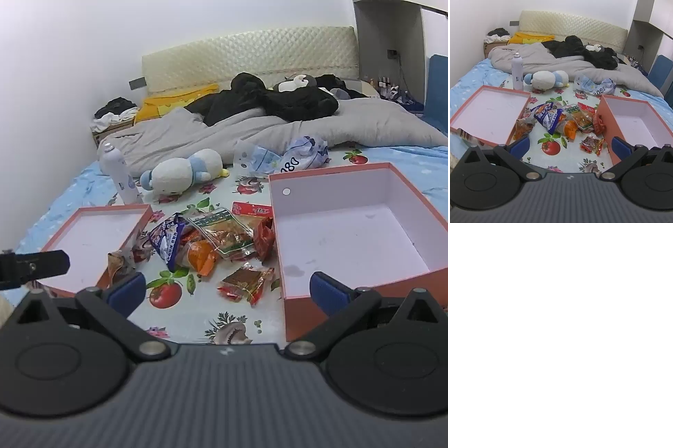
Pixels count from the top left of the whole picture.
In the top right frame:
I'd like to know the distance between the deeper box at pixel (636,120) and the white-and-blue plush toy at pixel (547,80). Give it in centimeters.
I'd say 56.5 centimeters.
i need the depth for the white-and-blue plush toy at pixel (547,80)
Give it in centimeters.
That's 68.6 centimeters.
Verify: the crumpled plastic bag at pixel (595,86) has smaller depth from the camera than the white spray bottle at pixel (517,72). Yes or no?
No.
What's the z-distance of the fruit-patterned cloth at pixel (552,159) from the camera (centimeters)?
42.3 centimeters.
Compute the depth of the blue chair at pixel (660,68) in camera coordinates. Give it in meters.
Looks like 1.472 meters.
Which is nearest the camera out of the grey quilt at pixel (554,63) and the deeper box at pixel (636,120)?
The deeper box is in front.
